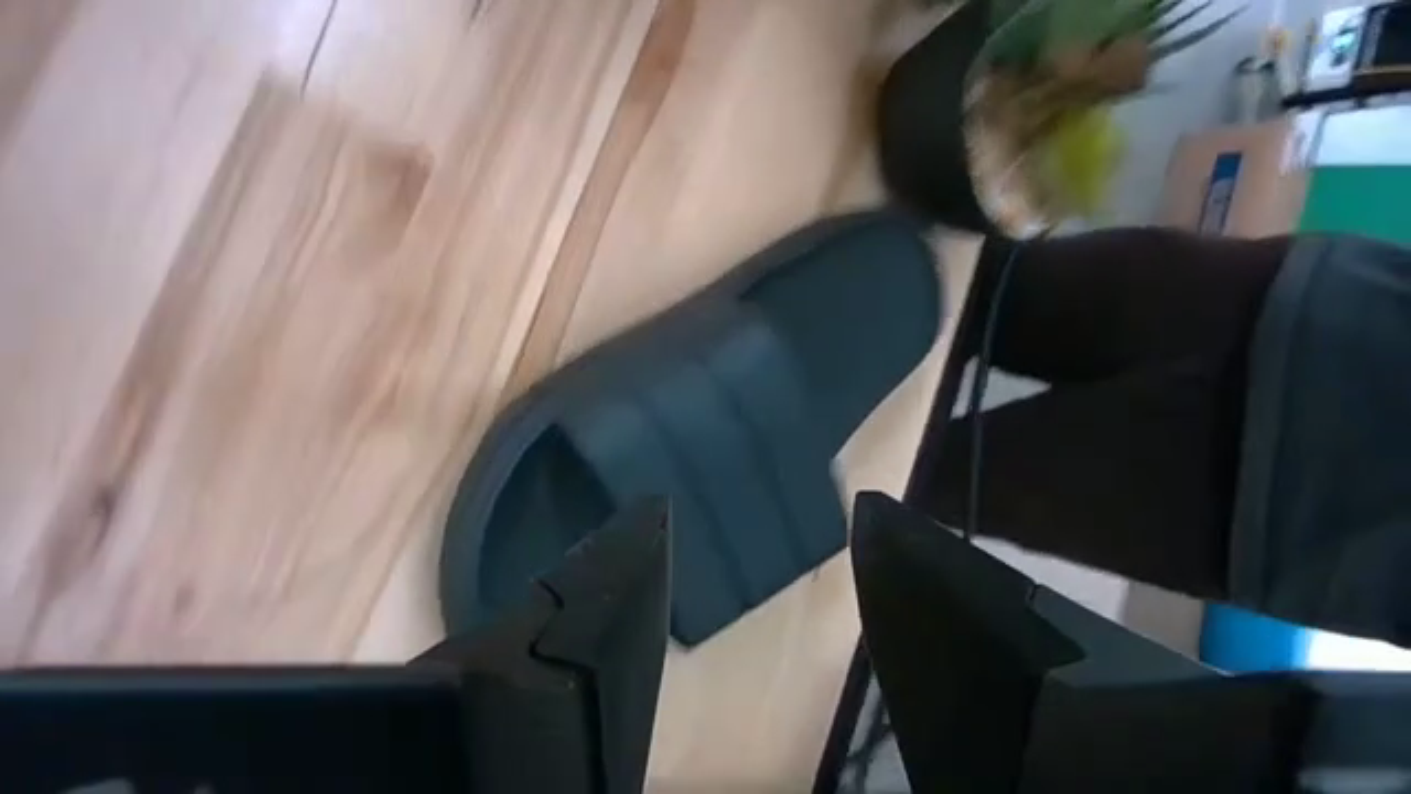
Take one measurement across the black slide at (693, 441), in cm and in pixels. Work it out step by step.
Real size ≈ 9.6 cm
Edge pixels: (629, 330), (779, 590)
Apparent size = sqrt((779 - 629)^2 + (590 - 330)^2) = 300 px
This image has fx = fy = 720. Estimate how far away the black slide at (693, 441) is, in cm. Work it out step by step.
Distance from the camera = focal length * real size / apparent size = 720 * 9.6 / 300 = 23.0 cm
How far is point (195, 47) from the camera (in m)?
0.161
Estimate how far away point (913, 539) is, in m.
0.087
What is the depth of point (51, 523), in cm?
15.7
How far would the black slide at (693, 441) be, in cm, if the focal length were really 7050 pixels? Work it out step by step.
Distance from the camera = focal length * real size / apparent size = 7050 * 9.6 / 300 = 225.6 cm
